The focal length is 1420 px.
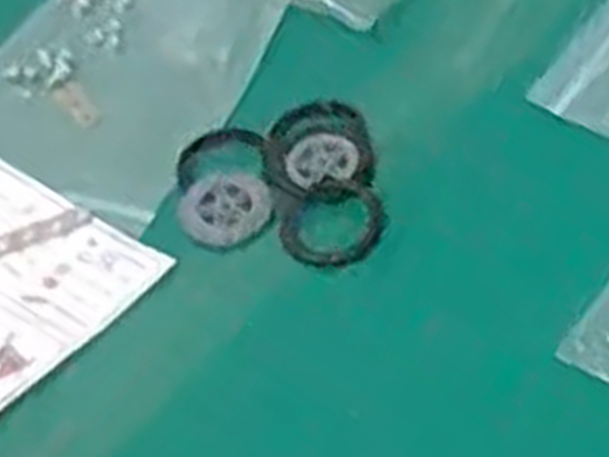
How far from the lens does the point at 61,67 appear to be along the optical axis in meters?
0.622

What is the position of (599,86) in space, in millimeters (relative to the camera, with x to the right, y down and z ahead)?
(116, -56, 549)

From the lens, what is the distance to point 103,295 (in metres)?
0.522

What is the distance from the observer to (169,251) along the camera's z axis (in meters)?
0.524

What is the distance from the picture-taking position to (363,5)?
24.12 inches

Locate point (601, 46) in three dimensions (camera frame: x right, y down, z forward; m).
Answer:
(0.120, -0.074, 0.566)

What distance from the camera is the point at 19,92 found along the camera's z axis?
612mm

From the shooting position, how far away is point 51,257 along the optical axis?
53.8 cm

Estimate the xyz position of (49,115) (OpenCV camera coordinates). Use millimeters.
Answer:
(-105, -47, 601)

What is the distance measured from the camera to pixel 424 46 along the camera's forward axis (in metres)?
0.588

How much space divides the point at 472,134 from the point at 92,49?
185mm

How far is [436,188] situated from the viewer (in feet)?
1.714

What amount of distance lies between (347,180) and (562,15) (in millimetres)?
125

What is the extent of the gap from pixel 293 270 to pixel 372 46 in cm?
13.0

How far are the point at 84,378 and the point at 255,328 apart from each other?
0.197 feet

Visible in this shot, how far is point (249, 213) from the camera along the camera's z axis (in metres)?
0.531

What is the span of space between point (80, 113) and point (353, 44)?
0.117 meters

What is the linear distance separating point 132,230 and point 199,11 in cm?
12.6
